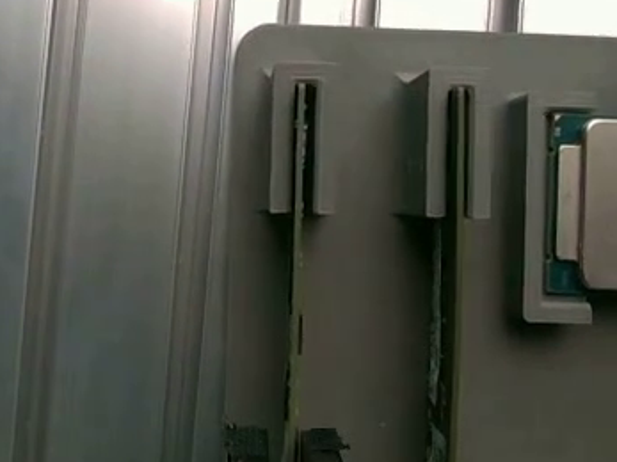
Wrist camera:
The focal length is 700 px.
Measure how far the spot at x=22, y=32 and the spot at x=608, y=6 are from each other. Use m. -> 0.162
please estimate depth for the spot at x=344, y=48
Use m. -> 0.184
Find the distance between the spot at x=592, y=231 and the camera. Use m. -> 0.178
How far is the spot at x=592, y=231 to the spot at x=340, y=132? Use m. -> 0.067
